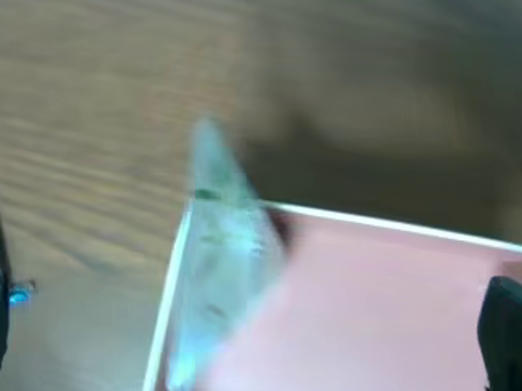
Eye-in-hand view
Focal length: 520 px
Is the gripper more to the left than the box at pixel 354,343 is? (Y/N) Y
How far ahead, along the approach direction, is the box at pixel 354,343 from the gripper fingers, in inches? 6.7 in forward.
